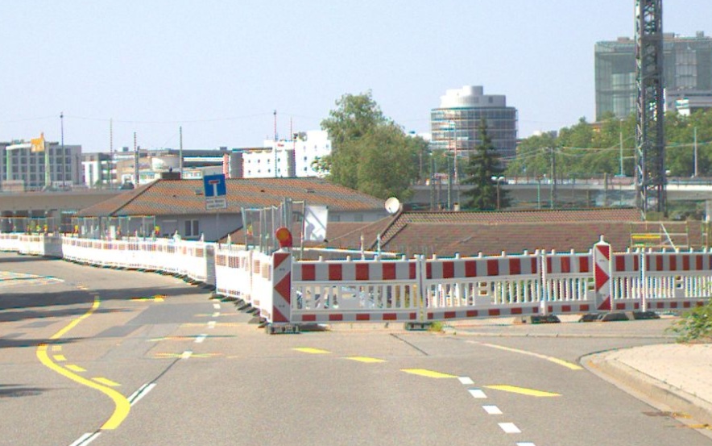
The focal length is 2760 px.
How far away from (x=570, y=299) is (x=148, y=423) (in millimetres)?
20481

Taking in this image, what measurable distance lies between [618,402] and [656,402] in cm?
36

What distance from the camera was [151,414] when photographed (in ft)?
76.1

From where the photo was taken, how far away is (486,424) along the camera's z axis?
70.9 ft

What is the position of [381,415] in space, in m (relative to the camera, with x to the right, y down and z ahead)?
(0.21, 1.58, 22.74)

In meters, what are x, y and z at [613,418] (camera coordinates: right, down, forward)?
(2.08, 1.56, 22.20)

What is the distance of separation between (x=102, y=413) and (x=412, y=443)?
4567 millimetres

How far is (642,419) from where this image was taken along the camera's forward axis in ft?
72.1

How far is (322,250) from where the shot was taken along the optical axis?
155ft

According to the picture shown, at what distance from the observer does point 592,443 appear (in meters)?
19.8

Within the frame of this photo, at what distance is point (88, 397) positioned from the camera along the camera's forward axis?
25.4 metres

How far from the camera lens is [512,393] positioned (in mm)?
25069

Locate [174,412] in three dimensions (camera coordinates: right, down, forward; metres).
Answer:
(-1.53, 1.59, 23.31)

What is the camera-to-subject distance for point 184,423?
22.1 m

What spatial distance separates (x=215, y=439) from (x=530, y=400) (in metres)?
4.85

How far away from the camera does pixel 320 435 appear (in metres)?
20.5

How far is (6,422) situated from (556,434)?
484 cm
